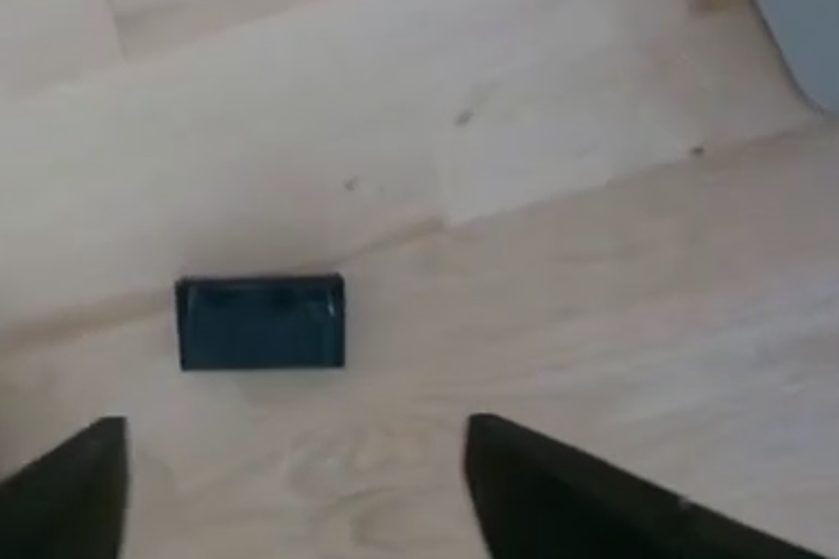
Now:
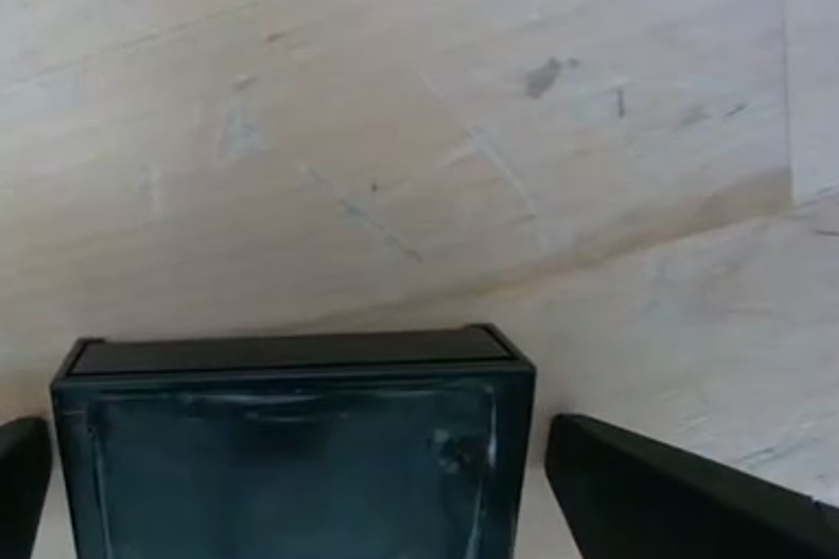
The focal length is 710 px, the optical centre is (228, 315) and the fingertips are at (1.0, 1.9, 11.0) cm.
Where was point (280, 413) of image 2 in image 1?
[257, 293]
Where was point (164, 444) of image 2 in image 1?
[214, 305]
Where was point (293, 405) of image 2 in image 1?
[261, 290]
